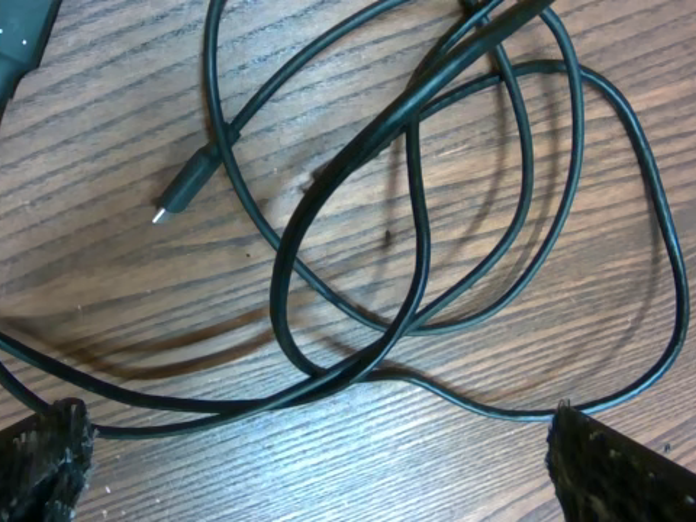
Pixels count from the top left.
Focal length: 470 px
What is the lateral distance, with direction, from the gripper tips to the plug at pixel (12, 28) (cm)? Roughly is fine.
=> left by 9 cm
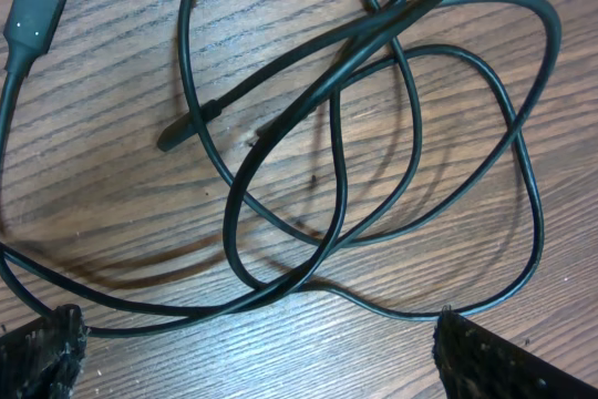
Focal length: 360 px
What is the lateral distance, with direction, from the gripper tips to the plug at pixel (34, 16) (cm)? Roughly is fine.
=> left by 9 cm
